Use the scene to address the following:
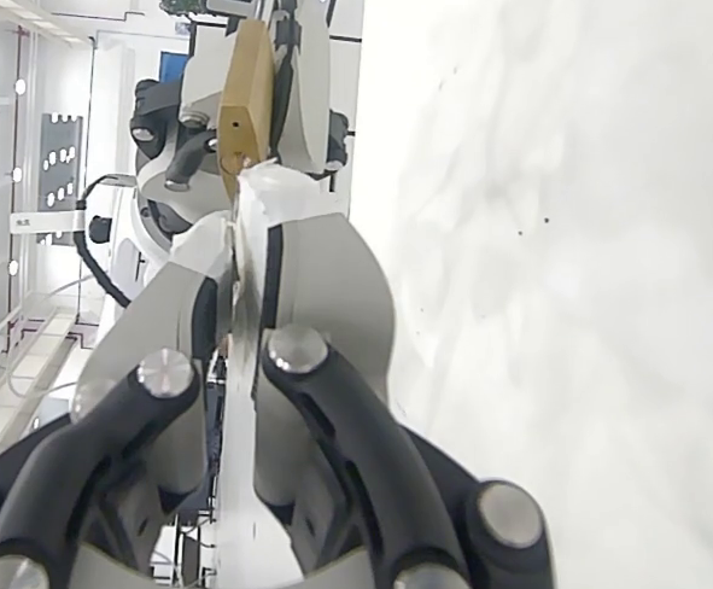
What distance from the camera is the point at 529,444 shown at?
29.6cm

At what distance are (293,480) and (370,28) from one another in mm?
518

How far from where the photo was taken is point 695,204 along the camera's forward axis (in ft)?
0.669

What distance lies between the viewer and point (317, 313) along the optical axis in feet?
0.322

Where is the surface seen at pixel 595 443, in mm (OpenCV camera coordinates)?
(87, 53, 252)

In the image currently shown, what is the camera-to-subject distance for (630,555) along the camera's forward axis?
9.17 inches

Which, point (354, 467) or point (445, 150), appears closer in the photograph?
point (354, 467)

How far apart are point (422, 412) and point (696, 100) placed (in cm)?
26.1

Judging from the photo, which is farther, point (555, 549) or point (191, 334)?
point (555, 549)

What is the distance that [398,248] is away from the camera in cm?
45.5

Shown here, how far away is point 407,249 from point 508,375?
0.492 ft

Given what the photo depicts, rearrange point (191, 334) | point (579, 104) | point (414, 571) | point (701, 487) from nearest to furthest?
point (414, 571)
point (191, 334)
point (701, 487)
point (579, 104)

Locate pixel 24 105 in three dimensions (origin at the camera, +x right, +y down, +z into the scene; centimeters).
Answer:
(-330.7, -192.7, 518.0)

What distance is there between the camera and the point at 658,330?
220 mm

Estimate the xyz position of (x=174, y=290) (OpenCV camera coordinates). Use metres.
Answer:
(-0.030, -0.001, 0.097)

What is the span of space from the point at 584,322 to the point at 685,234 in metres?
0.059

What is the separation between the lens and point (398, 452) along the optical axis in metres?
0.080

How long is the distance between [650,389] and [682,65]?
10.6 cm

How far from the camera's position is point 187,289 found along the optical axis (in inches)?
3.85

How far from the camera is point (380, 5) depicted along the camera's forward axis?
0.507 metres

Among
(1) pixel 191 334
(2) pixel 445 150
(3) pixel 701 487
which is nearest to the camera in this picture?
(1) pixel 191 334
